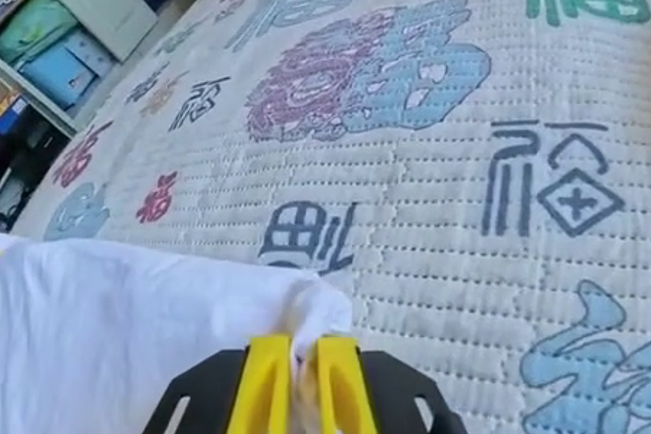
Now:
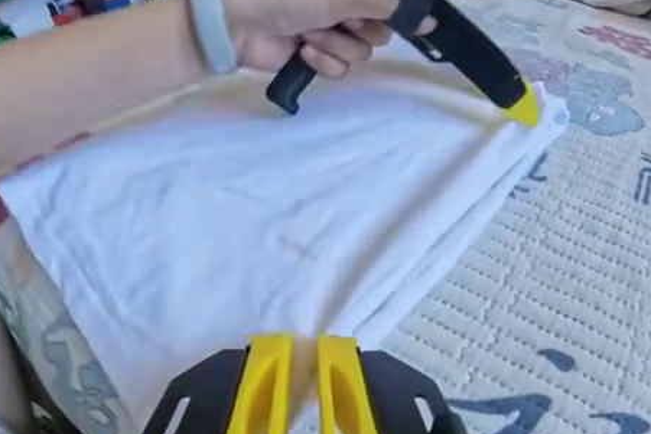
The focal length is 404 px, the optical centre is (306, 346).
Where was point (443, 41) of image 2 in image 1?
moved
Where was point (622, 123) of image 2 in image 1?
[458, 83]
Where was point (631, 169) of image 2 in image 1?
[476, 169]
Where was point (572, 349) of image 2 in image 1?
out of view
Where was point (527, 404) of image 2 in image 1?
out of view
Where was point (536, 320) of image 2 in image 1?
out of view
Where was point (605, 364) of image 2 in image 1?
out of view
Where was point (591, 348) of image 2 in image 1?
out of view
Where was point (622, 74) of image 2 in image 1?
out of view
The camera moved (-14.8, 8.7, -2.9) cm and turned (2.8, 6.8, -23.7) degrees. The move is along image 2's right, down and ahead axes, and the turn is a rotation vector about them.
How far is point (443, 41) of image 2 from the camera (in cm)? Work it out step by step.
In image 1: it moved, so can't triangulate
Depth by eye ≈ 20.6 cm
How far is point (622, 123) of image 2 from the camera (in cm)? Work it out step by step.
In image 1: (458, 83)
Lens distortion: too large to triangulate
Depth by eye ≈ 25.0 cm
